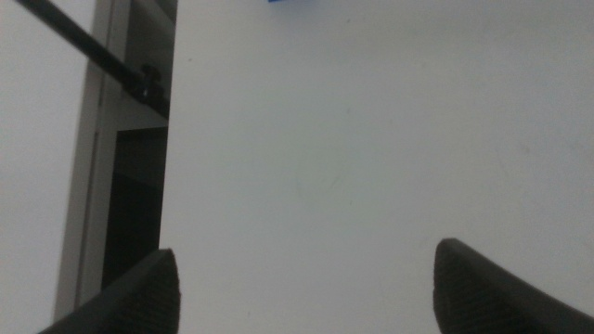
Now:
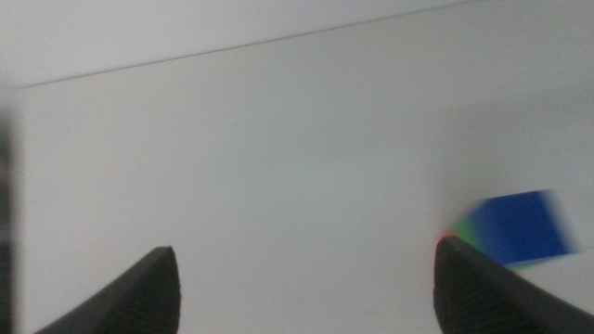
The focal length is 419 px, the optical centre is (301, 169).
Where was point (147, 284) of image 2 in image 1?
on the gripper
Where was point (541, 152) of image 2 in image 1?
out of view
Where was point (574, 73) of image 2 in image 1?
out of view
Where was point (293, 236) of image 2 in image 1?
[522, 55]
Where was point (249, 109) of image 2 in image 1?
out of view
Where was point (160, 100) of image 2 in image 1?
out of view
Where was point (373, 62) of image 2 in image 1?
out of view
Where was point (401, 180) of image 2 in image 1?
out of view
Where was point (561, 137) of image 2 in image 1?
out of view
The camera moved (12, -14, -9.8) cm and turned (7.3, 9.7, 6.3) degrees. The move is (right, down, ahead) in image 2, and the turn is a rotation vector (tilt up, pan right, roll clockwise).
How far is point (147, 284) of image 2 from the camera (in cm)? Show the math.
Same point in image 1: it moves with the camera, so can't triangulate
Depth ~ 9.6 cm
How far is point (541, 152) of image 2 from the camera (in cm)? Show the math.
Same point in image 1: out of view, so can't triangulate
Depth ~ 48.7 cm
